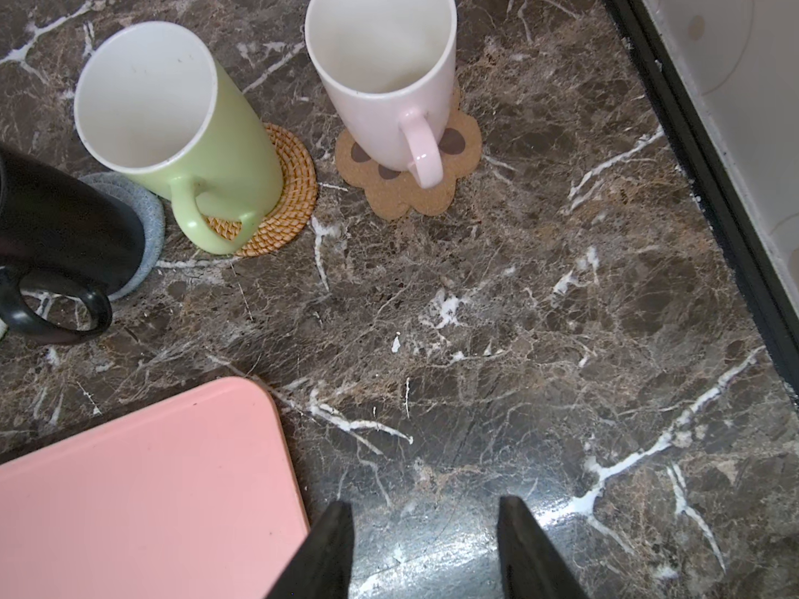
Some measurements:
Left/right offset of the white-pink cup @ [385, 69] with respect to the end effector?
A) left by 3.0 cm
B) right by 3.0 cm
A
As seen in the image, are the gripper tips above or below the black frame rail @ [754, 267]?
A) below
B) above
A
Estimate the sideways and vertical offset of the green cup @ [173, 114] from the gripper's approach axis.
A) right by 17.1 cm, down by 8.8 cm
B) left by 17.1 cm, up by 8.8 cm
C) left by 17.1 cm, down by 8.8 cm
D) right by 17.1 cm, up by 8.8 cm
B
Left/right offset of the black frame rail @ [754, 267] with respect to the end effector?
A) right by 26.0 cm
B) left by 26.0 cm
A
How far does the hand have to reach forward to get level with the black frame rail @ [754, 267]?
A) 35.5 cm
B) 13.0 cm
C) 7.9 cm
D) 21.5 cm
D
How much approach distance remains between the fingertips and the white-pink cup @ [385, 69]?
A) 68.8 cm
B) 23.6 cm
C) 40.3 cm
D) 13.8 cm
B
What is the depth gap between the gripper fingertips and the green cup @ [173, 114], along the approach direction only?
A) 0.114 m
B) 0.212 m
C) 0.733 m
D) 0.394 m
B
